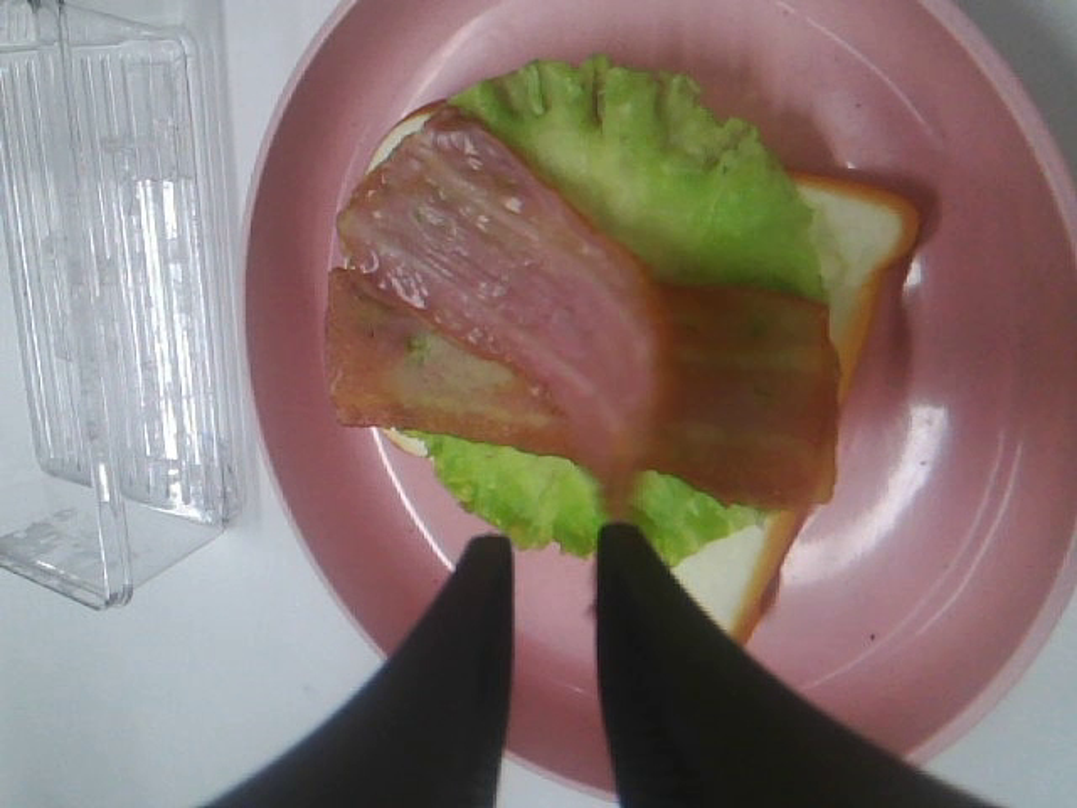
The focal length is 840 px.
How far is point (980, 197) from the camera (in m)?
0.157
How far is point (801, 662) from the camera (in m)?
0.201
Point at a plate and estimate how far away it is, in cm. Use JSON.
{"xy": [926, 584], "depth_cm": 17.9}
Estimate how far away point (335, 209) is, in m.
0.236
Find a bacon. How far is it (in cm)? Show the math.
Pixel: (458, 239)
Opposite edges: (373, 170), (657, 400)
Apparent size = sqrt((657 - 373)^2 + (400 - 170)^2) = 365 px
Physical size ≈ 8.3 cm
Distance from the camera = focal length * physical size / apparent size = 840 * 8.3 / 365 = 19.1 cm
